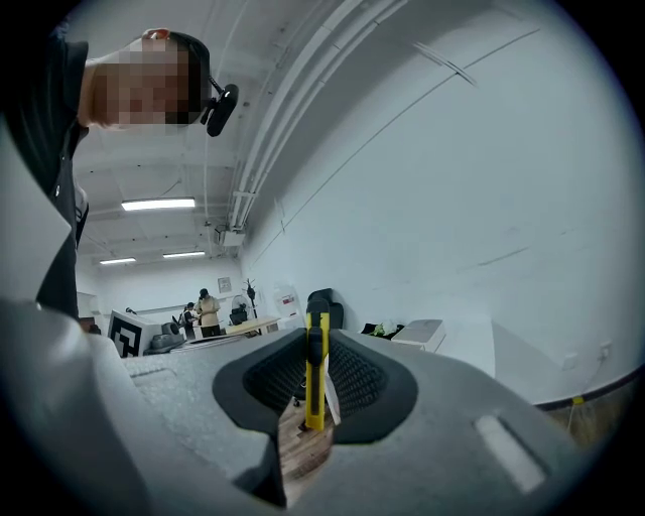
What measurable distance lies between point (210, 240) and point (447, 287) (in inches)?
198.54

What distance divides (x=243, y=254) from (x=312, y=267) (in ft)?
13.866

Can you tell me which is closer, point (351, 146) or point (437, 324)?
point (437, 324)

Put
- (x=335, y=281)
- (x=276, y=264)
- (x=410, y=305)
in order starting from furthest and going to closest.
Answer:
(x=276, y=264) → (x=335, y=281) → (x=410, y=305)

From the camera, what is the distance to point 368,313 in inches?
47.39

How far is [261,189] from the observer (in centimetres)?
304.1

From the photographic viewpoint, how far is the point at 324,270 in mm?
1622

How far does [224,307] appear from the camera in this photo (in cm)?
539.5

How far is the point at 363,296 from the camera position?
1.236m

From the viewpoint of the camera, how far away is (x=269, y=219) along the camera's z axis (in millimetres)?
2733

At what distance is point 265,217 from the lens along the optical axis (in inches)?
114.27

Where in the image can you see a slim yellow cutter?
[315, 388]

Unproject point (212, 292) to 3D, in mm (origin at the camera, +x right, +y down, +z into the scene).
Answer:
(-4298, 1436, 5289)

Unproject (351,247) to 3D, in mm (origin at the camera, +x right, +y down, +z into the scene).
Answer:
(275, -83, 1290)

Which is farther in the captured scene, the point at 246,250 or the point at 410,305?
the point at 246,250

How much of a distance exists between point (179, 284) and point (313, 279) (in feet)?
20.093

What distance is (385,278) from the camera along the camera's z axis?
1058 mm

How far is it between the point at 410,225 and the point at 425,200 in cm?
18.2
